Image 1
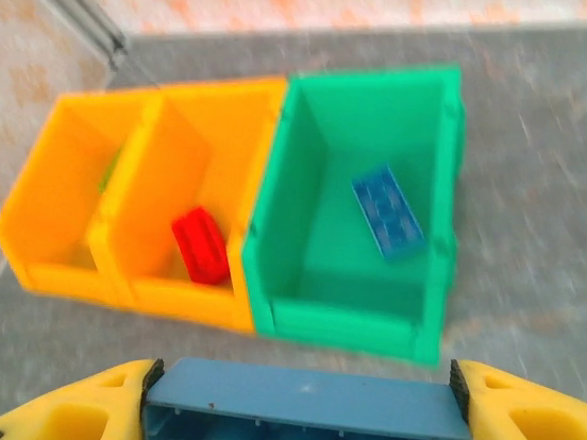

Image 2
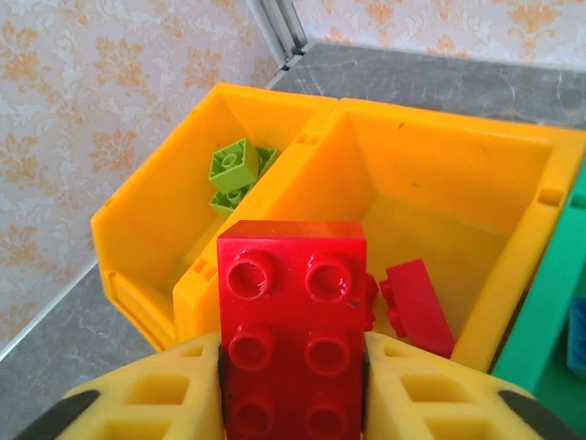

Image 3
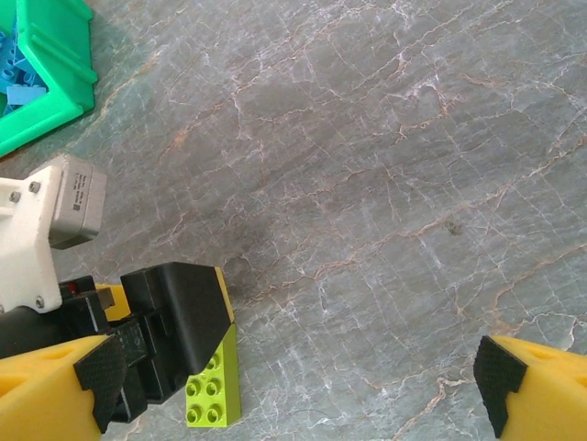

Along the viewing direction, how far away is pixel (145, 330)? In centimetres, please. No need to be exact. approximately 17 centimetres
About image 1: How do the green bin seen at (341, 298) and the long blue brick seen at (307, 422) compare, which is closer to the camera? the long blue brick
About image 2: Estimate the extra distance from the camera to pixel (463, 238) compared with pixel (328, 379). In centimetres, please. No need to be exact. approximately 13 centimetres
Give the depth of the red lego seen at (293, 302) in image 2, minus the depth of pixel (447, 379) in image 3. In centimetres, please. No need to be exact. -13 centimetres
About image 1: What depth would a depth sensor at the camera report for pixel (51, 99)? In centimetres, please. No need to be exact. approximately 56 centimetres
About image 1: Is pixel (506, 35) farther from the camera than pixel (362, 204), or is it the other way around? pixel (506, 35)
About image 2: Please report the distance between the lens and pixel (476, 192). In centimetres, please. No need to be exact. approximately 19 centimetres
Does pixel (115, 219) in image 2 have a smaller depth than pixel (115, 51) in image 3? yes
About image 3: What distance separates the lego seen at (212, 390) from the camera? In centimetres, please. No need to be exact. approximately 24 centimetres
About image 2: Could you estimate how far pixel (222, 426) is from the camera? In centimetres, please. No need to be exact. approximately 8 centimetres
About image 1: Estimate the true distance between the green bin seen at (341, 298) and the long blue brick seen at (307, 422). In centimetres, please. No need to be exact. approximately 24 centimetres
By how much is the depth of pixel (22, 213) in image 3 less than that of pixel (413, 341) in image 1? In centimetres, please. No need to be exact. 7 centimetres
